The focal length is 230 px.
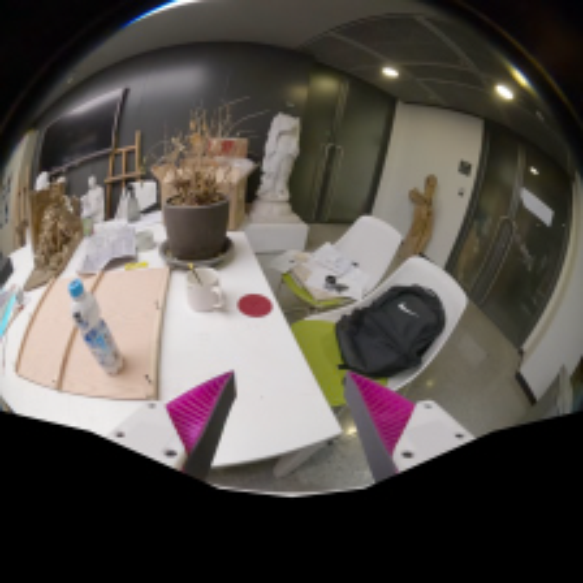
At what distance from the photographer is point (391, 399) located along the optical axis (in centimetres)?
10.5

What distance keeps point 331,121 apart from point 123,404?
3757 millimetres

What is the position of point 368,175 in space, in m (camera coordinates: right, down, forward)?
(1.324, -2.015, 3.483)

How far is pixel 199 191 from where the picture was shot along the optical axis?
0.603 metres

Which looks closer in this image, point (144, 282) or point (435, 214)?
point (144, 282)

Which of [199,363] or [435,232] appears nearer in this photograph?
[199,363]

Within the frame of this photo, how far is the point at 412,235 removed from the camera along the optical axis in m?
3.066

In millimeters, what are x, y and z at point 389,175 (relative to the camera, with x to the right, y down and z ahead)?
(1730, -2062, 3452)

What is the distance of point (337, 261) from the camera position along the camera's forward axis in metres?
1.457

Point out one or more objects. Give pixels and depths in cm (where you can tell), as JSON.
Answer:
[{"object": "smooth white chair", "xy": [443, 292], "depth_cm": 80.9}, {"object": "small white cup", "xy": [204, 287], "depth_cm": 50.2}, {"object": "pale wooden board", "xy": [79, 352]}, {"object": "flat red disc", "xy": [256, 305], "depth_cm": 59.5}, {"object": "soft black backpack", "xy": [391, 331], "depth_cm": 80.0}, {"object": "white table", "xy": [248, 365], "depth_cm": 44.1}]

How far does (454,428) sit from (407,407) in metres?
0.033

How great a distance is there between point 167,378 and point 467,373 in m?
2.313

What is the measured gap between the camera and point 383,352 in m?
0.797

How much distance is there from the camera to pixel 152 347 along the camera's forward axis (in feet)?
1.301

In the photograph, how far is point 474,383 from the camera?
1446 mm

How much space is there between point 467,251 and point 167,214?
3.524 metres

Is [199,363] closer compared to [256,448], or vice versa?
[256,448]

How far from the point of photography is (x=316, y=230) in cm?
341.8
